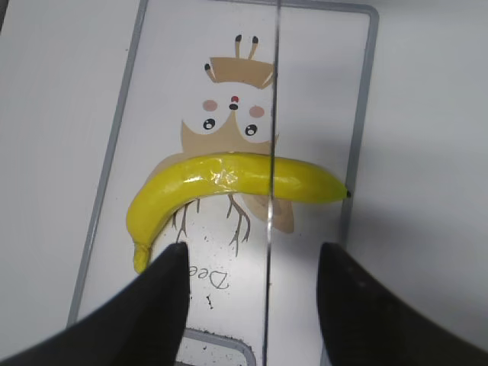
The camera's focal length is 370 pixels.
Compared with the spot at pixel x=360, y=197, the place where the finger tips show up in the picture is lower.
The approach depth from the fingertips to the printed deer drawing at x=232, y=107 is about 22 centimetres.
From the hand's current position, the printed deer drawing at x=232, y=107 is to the left.
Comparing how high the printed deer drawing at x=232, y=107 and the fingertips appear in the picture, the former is higher.
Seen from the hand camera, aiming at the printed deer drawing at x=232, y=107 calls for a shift up.
